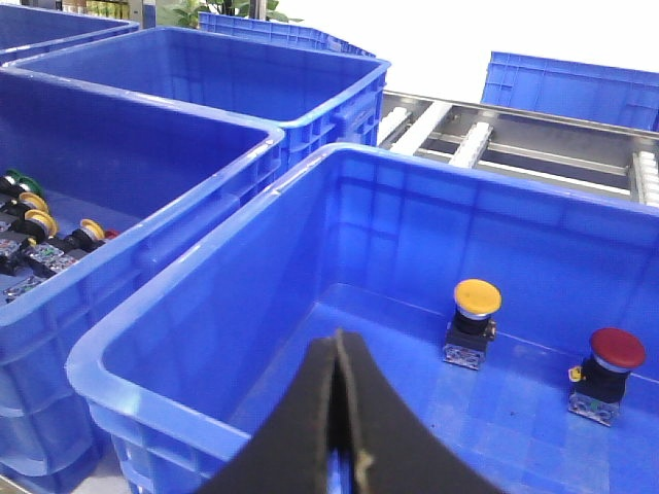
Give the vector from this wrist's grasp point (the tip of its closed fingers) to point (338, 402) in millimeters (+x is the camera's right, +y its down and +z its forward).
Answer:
(-1, -2, -25)

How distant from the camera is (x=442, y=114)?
102.1 cm

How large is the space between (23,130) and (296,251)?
0.415m

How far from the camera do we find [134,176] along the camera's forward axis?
1.946 ft

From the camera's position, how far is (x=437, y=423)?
415 mm

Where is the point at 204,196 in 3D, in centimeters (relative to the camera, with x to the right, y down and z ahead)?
(-9.3, -3.0, 38.8)

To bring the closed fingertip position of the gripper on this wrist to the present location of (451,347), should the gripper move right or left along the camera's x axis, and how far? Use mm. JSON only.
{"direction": "right", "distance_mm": 108}

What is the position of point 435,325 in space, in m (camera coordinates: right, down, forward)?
(0.108, 0.090, 0.503)

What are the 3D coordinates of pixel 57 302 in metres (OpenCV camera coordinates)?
(-0.152, 0.038, 0.289)

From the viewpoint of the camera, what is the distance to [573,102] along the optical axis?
1.321 metres

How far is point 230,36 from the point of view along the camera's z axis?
2.731 ft

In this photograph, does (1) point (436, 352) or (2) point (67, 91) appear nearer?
(1) point (436, 352)

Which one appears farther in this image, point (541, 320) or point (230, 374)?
point (541, 320)

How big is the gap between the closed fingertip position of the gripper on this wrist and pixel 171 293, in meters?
0.200

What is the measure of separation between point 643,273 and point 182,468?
37.2 cm

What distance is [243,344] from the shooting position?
39.3cm

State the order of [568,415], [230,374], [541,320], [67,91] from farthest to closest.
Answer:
[67,91]
[541,320]
[568,415]
[230,374]

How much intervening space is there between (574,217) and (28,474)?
1.399ft

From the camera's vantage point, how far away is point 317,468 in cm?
6.6

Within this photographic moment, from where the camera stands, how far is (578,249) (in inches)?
16.64

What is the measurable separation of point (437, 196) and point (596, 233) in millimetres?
130

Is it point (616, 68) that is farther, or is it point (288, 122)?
point (616, 68)

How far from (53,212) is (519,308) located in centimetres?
54.6

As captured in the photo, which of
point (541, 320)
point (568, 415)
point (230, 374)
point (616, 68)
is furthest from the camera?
point (616, 68)

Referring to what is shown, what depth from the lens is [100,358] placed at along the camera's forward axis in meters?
0.246

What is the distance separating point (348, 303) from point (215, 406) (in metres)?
0.191

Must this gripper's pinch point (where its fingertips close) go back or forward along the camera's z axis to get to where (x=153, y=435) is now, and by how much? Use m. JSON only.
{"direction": "forward", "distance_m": 0.116}
